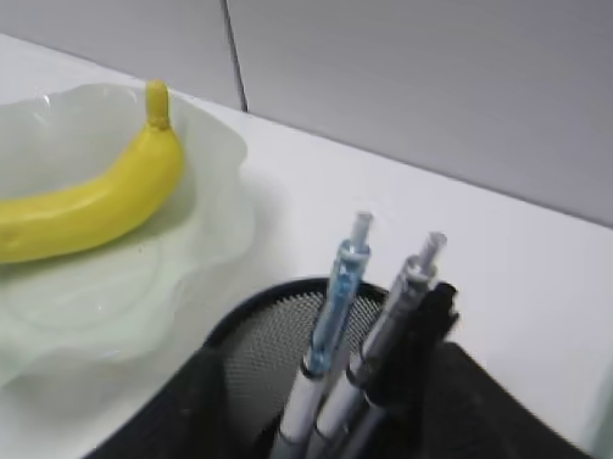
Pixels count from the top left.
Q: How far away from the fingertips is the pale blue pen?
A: Roughly 3.0 inches.
